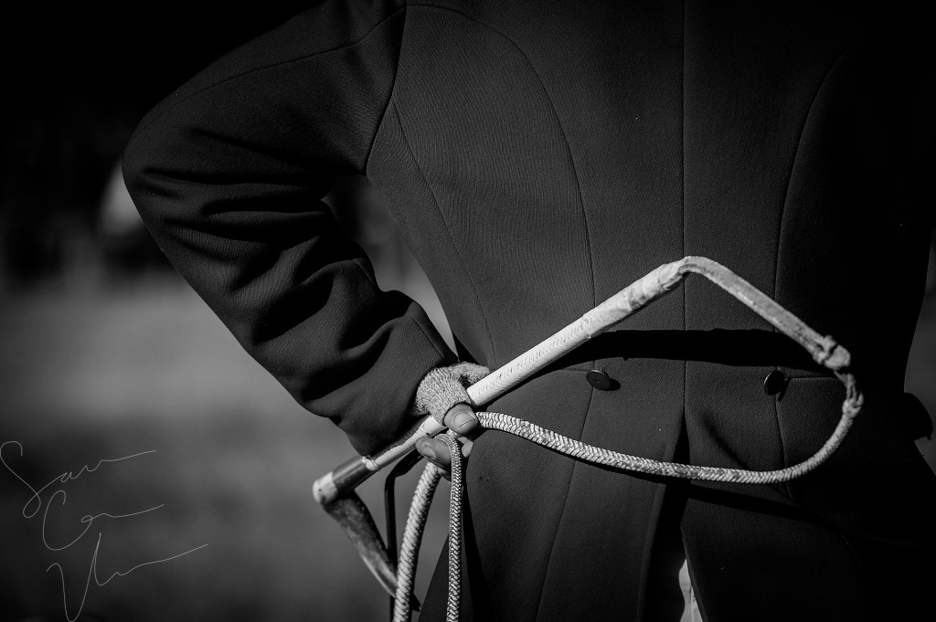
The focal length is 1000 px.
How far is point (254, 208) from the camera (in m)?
0.817
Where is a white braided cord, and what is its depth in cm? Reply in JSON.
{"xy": [595, 458], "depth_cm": 72.7}
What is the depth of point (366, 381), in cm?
83.2
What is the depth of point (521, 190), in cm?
75.9
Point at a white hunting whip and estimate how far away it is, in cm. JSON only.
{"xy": [526, 368], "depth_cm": 75.9}
